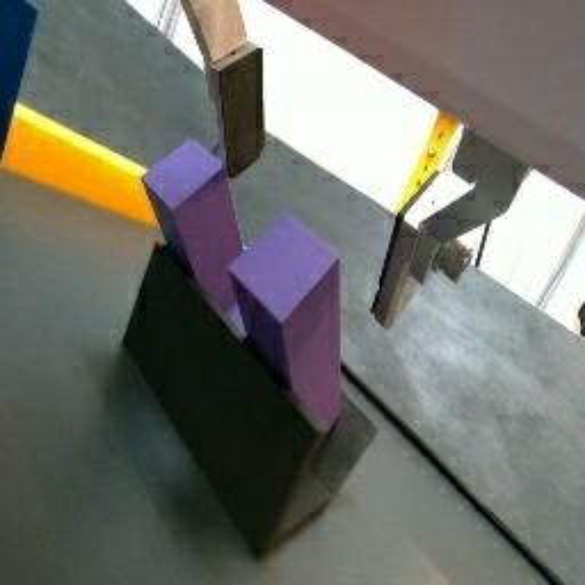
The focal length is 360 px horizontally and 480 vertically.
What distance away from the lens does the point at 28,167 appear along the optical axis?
0.990 feet

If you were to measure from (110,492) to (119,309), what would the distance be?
11.8cm

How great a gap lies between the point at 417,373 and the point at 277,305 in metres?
0.283

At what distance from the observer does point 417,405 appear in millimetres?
347

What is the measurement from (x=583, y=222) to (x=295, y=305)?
502 mm

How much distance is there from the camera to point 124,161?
0.378m

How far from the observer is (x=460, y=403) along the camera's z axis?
345 mm

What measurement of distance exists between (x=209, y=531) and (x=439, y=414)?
26.9cm

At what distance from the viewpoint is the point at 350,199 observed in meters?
0.512

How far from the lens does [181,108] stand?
551mm

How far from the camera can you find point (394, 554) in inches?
7.55

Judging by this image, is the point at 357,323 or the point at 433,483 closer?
the point at 433,483

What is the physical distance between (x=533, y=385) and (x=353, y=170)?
1.785 feet

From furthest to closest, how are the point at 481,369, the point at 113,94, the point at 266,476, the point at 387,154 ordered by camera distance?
the point at 387,154 > the point at 113,94 > the point at 481,369 > the point at 266,476

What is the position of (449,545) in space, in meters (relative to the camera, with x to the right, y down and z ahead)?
(0.106, 0.122, 0.231)

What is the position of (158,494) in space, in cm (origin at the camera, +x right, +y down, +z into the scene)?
(-4.9, 5.8, 13.8)

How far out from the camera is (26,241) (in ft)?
0.745

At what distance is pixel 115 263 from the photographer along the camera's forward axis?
0.897 ft

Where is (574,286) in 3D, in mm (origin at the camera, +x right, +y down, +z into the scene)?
(368, -8, 451)

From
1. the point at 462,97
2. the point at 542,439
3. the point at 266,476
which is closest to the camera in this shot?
the point at 462,97

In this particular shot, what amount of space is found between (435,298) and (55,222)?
0.379 metres

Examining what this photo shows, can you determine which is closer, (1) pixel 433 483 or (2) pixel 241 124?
(2) pixel 241 124

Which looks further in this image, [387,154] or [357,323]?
[387,154]
